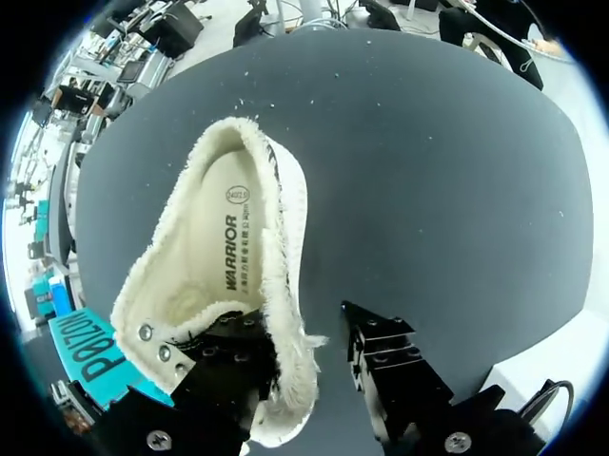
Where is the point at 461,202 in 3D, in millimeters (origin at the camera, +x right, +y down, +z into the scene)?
(116, -24, 121)

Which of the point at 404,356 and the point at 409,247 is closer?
the point at 404,356

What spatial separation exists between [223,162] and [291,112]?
0.072 meters

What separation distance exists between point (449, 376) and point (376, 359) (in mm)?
158

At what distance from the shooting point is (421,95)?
0.121 metres

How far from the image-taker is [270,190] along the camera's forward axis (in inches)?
3.33

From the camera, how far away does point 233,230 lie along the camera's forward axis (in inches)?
4.18

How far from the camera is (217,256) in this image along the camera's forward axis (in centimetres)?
10.8

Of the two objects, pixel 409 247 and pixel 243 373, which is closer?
pixel 243 373

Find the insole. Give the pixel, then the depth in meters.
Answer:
(229, 238), 0.107 meters

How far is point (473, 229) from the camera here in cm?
12.0

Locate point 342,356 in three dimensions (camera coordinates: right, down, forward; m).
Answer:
(0.025, 0.100, 0.141)

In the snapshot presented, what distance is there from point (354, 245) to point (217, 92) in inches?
7.61

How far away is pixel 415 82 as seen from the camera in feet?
0.394

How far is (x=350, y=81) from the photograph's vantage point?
0.129 meters

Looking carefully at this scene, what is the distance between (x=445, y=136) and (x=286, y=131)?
0.127m

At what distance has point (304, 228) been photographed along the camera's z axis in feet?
0.458

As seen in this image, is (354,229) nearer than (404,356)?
No
